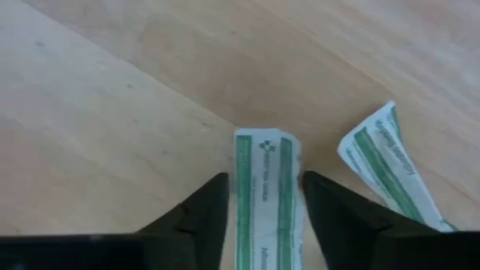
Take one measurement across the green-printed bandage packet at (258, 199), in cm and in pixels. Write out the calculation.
Real span: about 2.8 cm
Endpoints: (236, 199), (301, 199)
Span in pixels = 301 - 236 = 65 px
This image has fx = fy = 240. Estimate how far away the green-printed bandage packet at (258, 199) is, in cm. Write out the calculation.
Distance from the camera = focal length * real span / span in pixels = 240 * 2.8 / 65 = 10.3 cm
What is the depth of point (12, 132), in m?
0.095
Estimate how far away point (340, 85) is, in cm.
9.7
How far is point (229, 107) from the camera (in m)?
0.096
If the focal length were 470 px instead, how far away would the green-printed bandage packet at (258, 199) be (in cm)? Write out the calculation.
Distance from the camera = focal length * real span / span in pixels = 470 * 2.8 / 65 = 20.2 cm
